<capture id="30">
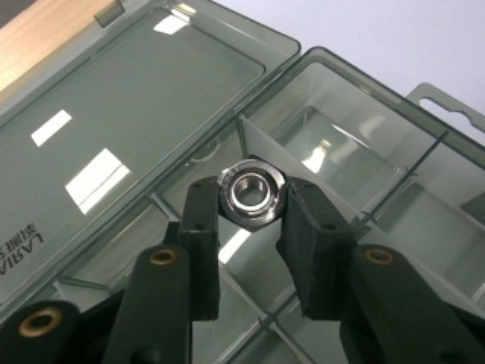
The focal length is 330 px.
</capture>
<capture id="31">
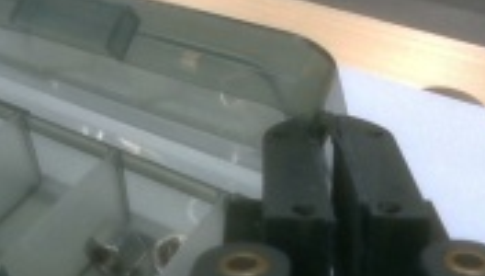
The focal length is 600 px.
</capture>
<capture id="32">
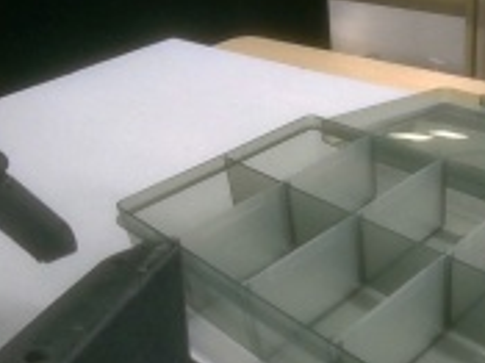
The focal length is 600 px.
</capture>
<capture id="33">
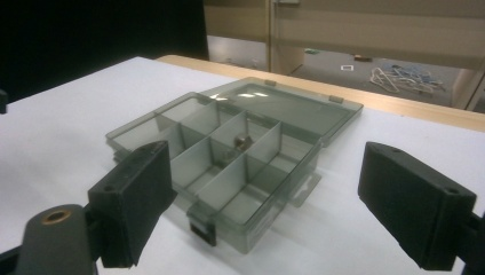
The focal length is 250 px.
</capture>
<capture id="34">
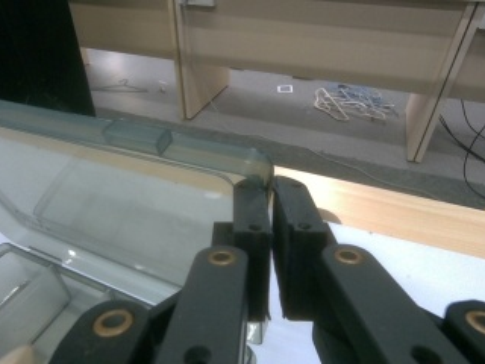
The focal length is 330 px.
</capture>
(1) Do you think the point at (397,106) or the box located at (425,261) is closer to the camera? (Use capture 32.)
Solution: Looks like the box located at (425,261).
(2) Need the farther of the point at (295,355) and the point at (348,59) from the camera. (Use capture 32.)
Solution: The point at (348,59) lies farther out.
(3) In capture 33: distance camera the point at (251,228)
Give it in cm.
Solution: Depth: 17.3cm.
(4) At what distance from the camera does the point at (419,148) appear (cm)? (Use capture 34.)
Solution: About 151.0cm from the camera.
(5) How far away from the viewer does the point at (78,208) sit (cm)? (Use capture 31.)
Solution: Close to 22.4cm.
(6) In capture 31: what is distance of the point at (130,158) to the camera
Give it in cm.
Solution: Maybe 23.5cm.
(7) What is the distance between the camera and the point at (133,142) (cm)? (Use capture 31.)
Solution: Roughly 23.3cm.
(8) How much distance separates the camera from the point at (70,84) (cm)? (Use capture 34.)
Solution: It's roughly 127.0cm from the lens.
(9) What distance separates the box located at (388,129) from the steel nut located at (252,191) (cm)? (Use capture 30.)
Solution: ~8.7cm
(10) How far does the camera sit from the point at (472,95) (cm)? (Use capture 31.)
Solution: That's 36.6cm.
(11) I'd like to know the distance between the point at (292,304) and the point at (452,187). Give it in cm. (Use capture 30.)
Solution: Approximately 8.5cm.
